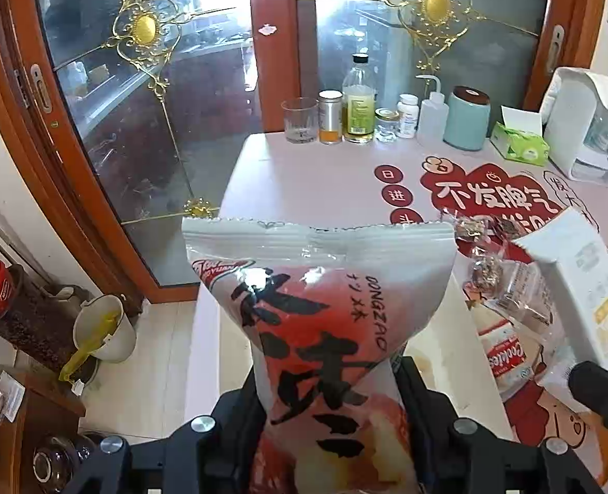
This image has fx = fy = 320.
- lens-to-point [295, 453] distance: 65 mm
- d_depth(the shared tabletop @ [310, 177], point [480, 330]): 257 mm
- distance from point [480, 330] to the shared tabletop @ [310, 177]: 399 mm
- point [100, 326] farther than point [364, 332] by: 1012 mm
- lens-to-point [272, 82] distance: 641 mm
- point [197, 427] depth (from camera): 69 mm
- point [360, 199] distance from viewpoint: 537 mm
